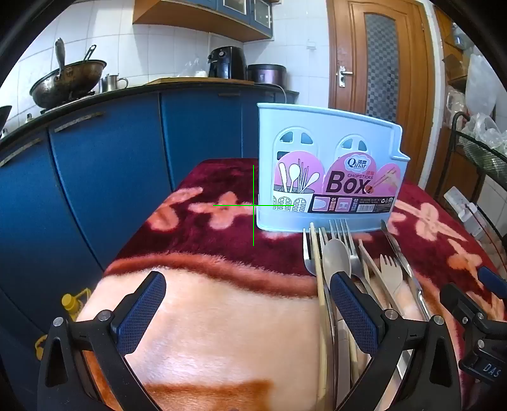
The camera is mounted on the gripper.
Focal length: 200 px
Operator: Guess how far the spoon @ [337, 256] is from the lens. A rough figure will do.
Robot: around 16cm
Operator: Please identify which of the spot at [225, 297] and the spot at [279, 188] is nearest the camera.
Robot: the spot at [225, 297]
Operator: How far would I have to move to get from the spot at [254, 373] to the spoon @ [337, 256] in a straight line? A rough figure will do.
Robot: around 12cm
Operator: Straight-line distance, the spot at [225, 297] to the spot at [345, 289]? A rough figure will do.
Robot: around 9cm
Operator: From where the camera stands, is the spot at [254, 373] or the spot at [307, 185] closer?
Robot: the spot at [254, 373]
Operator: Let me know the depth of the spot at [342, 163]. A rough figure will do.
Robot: around 18cm
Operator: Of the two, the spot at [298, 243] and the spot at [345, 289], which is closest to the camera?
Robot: the spot at [345, 289]
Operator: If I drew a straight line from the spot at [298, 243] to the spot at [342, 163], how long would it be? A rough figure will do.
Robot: around 10cm
